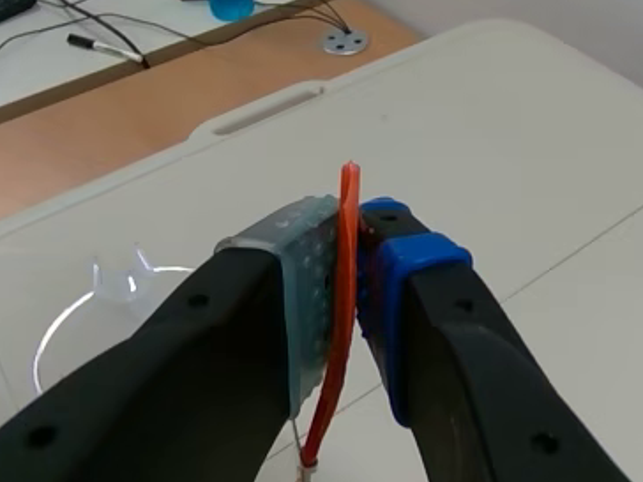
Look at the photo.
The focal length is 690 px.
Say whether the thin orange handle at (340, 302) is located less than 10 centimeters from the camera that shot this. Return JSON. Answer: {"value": false}
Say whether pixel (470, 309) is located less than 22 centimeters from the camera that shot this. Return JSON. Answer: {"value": true}
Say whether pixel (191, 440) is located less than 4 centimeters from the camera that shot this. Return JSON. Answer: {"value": false}
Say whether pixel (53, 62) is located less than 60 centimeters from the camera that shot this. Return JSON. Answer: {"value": false}
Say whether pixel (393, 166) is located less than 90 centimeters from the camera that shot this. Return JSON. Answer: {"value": true}
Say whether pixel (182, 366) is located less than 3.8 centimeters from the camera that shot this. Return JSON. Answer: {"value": false}
